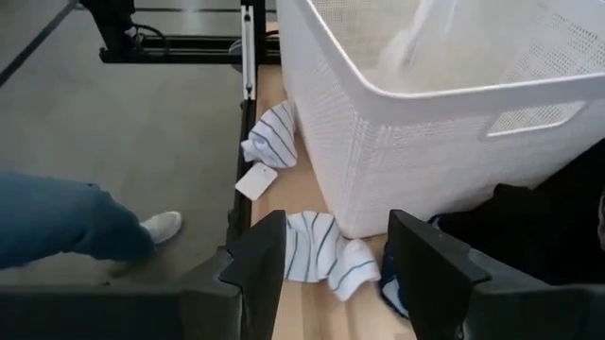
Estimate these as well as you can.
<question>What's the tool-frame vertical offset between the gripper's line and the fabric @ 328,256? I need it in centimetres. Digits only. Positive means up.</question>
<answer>-14.0</answer>
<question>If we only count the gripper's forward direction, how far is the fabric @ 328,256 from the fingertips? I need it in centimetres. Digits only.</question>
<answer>17.3</answer>
